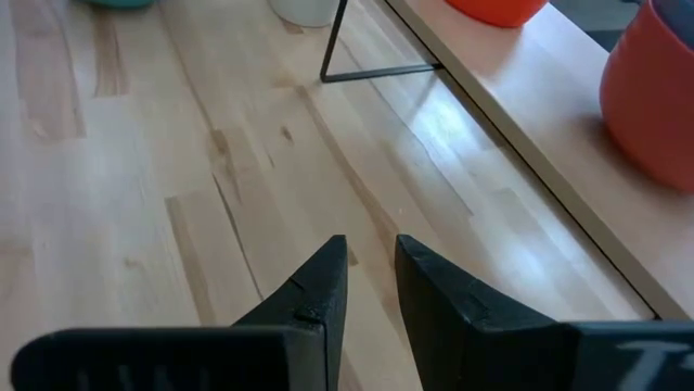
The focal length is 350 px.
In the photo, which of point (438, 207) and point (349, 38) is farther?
point (349, 38)

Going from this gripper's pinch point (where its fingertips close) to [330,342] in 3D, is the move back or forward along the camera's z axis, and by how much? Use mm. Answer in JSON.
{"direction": "back", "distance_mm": 46}

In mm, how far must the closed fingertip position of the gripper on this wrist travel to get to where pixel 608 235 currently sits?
159

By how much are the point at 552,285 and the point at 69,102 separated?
490 millimetres

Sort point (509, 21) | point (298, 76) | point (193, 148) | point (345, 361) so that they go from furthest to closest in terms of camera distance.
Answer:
point (298, 76) → point (193, 148) → point (509, 21) → point (345, 361)

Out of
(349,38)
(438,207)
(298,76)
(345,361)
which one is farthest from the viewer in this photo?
(349,38)

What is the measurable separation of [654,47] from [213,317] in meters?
0.313

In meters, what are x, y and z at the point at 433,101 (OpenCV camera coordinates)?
(0.118, -0.124, 0.462)

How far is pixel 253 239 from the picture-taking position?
292mm

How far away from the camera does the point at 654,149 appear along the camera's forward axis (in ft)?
0.654

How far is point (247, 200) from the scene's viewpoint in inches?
12.24

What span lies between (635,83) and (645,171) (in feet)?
0.195

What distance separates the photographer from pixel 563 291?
1.139ft

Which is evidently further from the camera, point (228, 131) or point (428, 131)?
point (428, 131)

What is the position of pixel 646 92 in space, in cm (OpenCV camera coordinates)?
(16.6, -5.7, 19.2)

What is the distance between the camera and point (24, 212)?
25.7 cm

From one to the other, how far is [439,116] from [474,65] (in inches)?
7.91

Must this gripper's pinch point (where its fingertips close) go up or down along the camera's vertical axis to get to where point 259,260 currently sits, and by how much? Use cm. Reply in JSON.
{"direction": "down", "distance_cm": 3.2}

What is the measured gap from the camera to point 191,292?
257 mm

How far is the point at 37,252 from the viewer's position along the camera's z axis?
0.245m

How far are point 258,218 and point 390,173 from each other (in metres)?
0.147

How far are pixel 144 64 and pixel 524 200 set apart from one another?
0.441m

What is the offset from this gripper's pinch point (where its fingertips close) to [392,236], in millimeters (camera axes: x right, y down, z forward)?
(35, 18, 220)

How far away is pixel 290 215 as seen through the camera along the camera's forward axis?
313mm

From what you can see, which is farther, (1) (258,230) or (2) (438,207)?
(2) (438,207)

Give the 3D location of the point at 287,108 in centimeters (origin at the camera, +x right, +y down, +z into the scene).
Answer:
(-6.1, -9.7, 38.9)

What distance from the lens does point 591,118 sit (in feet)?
0.824
